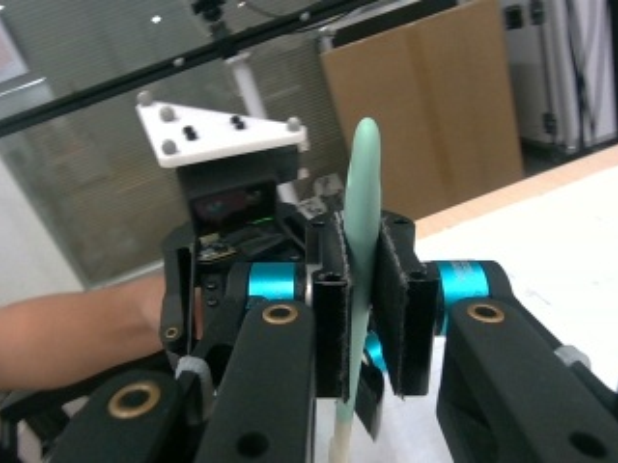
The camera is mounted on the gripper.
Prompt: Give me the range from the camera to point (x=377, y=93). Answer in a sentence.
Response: Looking through the camera, point (x=377, y=93) is about 6.1 ft away.

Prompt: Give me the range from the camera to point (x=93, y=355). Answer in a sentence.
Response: Looking through the camera, point (x=93, y=355) is about 1.3 ft away.

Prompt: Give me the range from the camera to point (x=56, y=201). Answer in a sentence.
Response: Looking through the camera, point (x=56, y=201) is about 7.1 ft away.

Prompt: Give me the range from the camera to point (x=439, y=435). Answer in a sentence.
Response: Looking through the camera, point (x=439, y=435) is about 0.9 ft away.

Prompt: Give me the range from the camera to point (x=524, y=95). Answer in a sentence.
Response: Looking through the camera, point (x=524, y=95) is about 7.3 ft away.

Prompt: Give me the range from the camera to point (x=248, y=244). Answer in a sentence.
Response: Looking through the camera, point (x=248, y=244) is about 0.7 ft away.

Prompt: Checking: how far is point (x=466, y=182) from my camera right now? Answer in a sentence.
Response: The z-distance from the camera to point (x=466, y=182) is 6.6 ft.

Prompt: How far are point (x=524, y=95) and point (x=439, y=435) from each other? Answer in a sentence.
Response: From point (x=524, y=95) to point (x=439, y=435) it is 7.8 ft.

